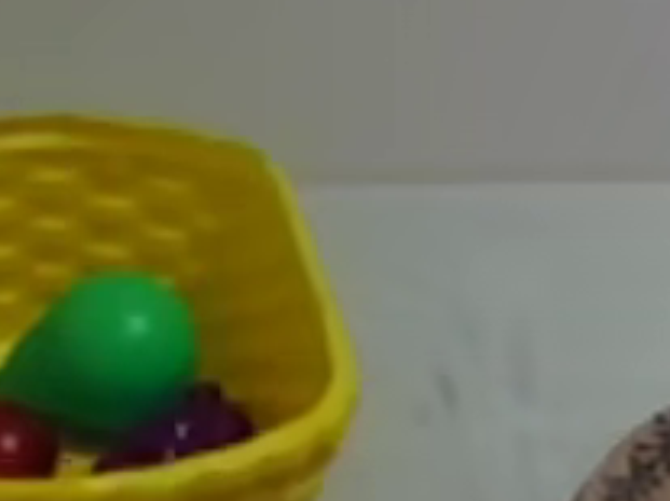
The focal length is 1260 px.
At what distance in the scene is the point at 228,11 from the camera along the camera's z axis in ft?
2.160

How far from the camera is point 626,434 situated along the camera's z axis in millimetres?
541

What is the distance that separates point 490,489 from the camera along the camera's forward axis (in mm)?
503

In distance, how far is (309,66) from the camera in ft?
2.239

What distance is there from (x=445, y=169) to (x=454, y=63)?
0.212 ft

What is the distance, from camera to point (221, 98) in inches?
26.85

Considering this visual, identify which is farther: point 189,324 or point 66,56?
point 66,56

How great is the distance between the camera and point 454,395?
0.557m

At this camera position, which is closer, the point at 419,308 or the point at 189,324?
the point at 189,324

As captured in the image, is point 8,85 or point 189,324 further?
point 8,85

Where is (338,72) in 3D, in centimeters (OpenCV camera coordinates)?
(0.3, -9.8, 68.7)

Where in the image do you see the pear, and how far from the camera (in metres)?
[98, 347], 0.475 metres

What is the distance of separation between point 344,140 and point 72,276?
216 mm

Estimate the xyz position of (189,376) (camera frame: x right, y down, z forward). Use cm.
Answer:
(-5.8, 5.1, 49.8)

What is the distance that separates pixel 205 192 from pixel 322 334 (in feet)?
0.441

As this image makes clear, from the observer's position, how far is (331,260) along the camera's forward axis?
64.6 centimetres

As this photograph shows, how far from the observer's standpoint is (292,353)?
434 mm

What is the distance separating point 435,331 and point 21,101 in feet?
0.833
